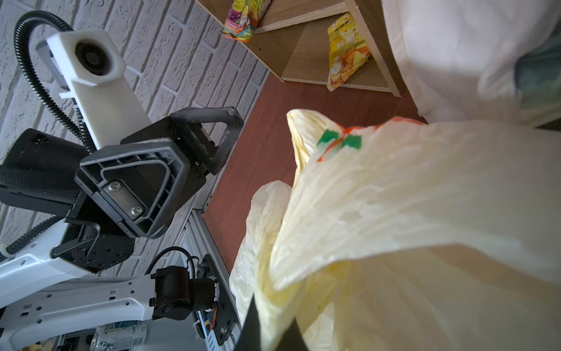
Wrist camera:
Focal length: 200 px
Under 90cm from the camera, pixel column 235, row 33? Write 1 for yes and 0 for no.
1
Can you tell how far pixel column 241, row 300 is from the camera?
~0.125m
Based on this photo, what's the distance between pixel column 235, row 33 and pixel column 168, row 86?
~0.292m
